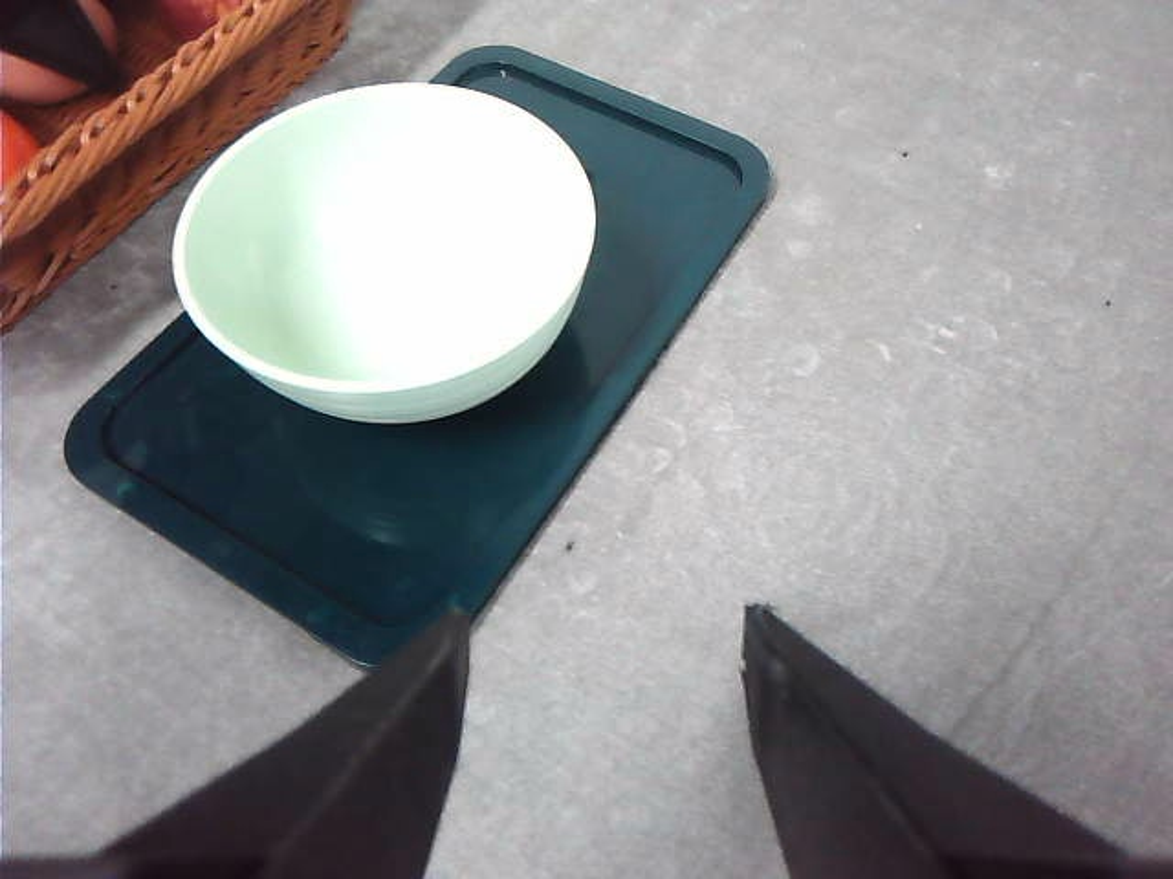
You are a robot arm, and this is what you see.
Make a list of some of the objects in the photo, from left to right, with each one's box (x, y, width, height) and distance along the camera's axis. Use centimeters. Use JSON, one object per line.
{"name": "brown wicker basket", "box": [0, 0, 352, 331], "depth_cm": 28.8}
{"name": "orange fruit", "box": [0, 110, 40, 73], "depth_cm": 29.7}
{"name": "dark green tray", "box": [66, 48, 704, 615], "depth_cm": 27.8}
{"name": "light green bowl", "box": [172, 84, 424, 339], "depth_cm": 31.9}

